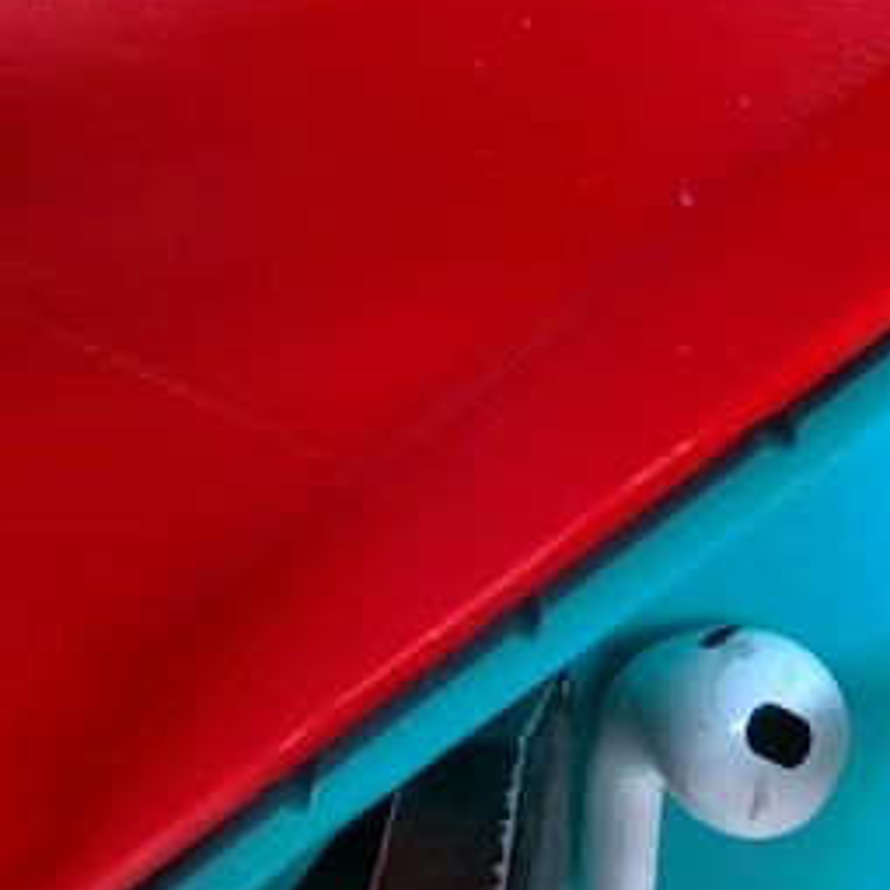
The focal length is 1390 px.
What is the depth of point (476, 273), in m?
0.094
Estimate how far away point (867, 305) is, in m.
0.069
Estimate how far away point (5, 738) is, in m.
0.084
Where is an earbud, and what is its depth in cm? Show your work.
Location: (727, 720)
Edges: (617, 680), (730, 835)
Size in the image = √((730 - 617)² + (835 - 680)²) = 192 px
True size ≈ 1.4 cm
Depth = focal length × true size / size in the image = 1390 × 1.4 / 192 = 10.1 cm
